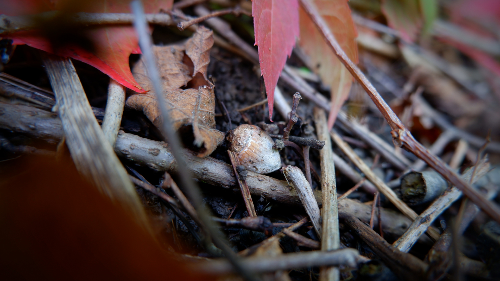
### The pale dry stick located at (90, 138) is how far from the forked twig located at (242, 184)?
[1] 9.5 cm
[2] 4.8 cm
[2]

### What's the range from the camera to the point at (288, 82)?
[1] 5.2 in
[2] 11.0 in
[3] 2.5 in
[1]

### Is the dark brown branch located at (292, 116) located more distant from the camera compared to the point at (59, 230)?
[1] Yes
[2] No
[1]

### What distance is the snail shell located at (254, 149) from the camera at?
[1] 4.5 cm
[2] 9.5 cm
[2]

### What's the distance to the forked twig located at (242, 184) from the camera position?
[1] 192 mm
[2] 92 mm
[2]

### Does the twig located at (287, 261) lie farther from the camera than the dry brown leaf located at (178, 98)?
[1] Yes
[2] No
[2]

